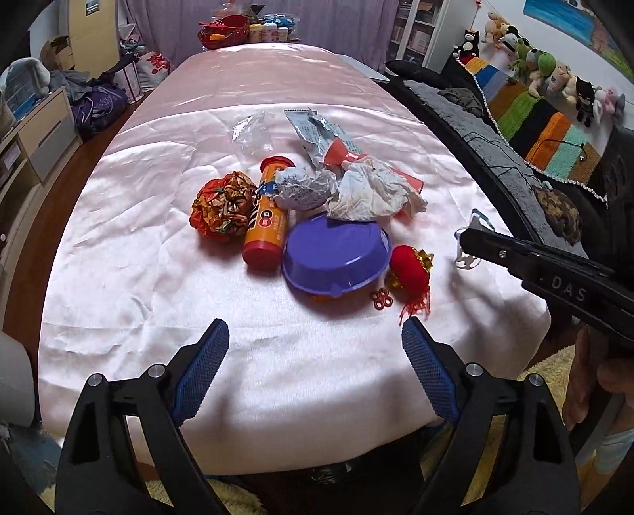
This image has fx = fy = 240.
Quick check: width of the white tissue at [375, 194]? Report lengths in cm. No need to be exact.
5
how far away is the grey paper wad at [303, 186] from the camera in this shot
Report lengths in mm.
162
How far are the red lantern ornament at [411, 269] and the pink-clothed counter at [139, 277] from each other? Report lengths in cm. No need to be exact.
20
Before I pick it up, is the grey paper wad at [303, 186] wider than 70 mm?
No
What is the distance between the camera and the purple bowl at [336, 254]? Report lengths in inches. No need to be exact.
6
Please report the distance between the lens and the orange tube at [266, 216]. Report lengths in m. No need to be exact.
0.16
